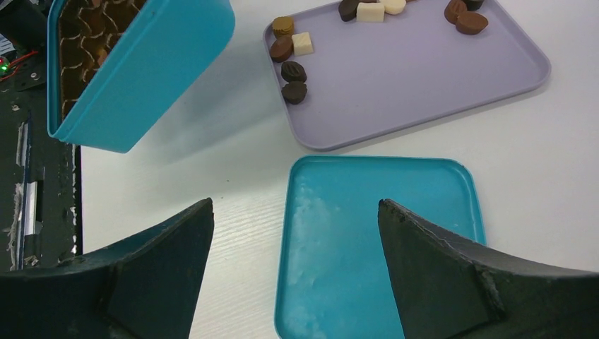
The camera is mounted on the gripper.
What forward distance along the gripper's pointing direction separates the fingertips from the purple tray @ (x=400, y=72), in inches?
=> 9.8 inches
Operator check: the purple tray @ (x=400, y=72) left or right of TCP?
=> Right
